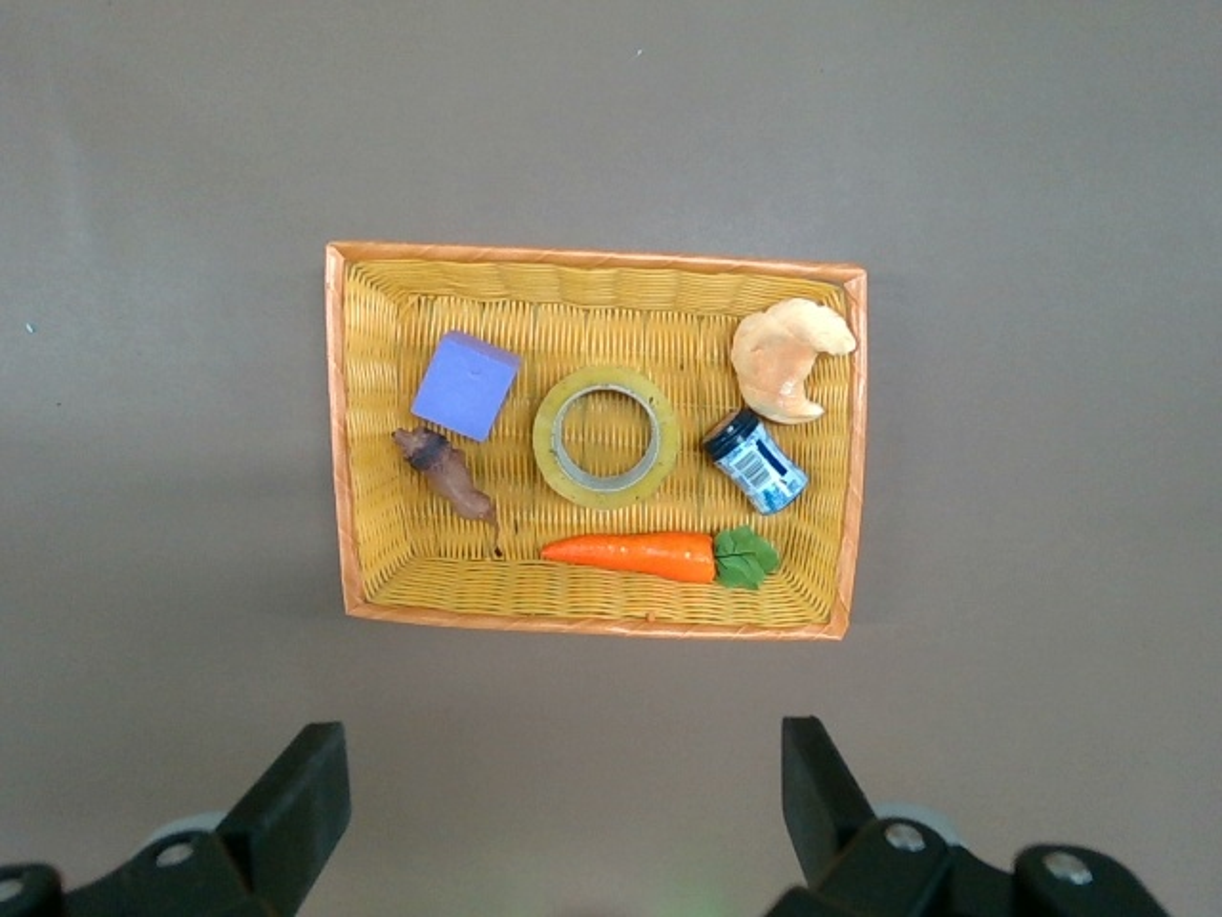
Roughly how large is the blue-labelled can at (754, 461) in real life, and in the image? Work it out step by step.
Actual span ≈ 8.1 cm
Edges: (722, 422), (789, 503)
Span in pixels = sqrt((789 - 722)^2 + (503 - 422)^2) = 105 px
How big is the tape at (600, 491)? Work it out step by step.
Actual span ≈ 11.3 cm
Edges: (533, 438), (678, 438)
Span in pixels = 678 - 533 = 145 px
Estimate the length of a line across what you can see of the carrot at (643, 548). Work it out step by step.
Actual span ≈ 18.1 cm
Edges: (557, 541), (778, 560)
Span in pixels = sqrt((778 - 557)^2 + (560 - 541)^2) = 222 px
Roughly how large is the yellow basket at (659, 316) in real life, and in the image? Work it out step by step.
Actual span ≈ 39.6 cm
Edges: (333, 431), (863, 454)
Span in pixels = sqrt((863 - 333)^2 + (454 - 431)^2) = 530 px
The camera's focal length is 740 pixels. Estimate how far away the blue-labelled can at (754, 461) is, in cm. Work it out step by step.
Distance = focal length * actual span / span in pixels = 740 * 8.1 / 105 = 57.1 cm
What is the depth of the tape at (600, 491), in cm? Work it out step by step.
Distance = focal length * actual span / span in pixels = 740 * 11.3 / 145 = 57.7 cm
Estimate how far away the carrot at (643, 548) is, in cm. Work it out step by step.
Distance = focal length * actual span / span in pixels = 740 * 18.1 / 222 = 60.3 cm
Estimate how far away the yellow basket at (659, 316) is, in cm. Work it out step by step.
Distance = focal length * actual span / span in pixels = 740 * 39.6 / 530 = 55.3 cm
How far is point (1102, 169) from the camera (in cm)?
57.8
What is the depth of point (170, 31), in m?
0.57
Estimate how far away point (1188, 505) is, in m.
0.62
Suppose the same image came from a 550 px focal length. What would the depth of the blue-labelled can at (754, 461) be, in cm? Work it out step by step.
Distance = focal length * actual span / span in pixels = 550 * 8.1 / 105 = 42.4 cm
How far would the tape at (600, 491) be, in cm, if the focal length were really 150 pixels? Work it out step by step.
Distance = focal length * actual span / span in pixels = 150 * 11.3 / 145 = 11.7 cm
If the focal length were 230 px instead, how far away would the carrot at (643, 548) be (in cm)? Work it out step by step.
Distance = focal length * actual span / span in pixels = 230 * 18.1 / 222 = 18.8 cm
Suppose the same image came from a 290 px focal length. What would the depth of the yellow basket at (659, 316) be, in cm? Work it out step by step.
Distance = focal length * actual span / span in pixels = 290 * 39.6 / 530 = 21.7 cm
